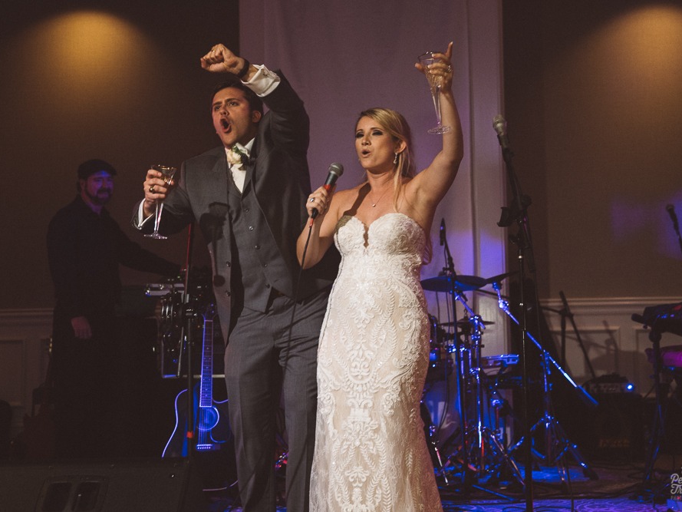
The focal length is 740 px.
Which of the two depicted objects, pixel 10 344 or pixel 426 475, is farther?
pixel 10 344

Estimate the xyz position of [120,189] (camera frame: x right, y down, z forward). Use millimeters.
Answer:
(-1911, -571, 6401)

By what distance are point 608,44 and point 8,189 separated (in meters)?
5.40

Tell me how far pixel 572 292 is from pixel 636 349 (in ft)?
2.30

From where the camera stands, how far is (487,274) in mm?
5477

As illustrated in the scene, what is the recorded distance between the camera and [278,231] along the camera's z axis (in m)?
3.08

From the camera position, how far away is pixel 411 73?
18.5 ft

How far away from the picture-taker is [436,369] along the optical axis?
5.08 meters

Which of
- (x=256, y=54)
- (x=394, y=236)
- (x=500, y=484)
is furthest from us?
(x=256, y=54)

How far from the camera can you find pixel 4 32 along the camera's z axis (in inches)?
258

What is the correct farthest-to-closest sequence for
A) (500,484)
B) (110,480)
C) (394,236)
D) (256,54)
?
1. (256,54)
2. (500,484)
3. (394,236)
4. (110,480)

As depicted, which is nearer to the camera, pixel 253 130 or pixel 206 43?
pixel 253 130

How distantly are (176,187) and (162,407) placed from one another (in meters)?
2.10

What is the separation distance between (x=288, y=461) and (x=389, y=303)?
0.77 m

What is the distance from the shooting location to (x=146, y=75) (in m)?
6.50

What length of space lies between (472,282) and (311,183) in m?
1.57

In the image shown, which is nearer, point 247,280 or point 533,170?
point 247,280

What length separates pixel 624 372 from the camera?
6243 mm

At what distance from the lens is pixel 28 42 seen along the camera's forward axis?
654cm

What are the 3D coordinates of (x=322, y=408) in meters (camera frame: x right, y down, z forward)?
(-0.07, 0.60, 2.89)

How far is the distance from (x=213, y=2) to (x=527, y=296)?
12.1 feet

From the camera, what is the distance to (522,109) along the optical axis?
644cm

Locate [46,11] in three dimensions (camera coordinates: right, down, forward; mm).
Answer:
(-2618, -2168, 6577)
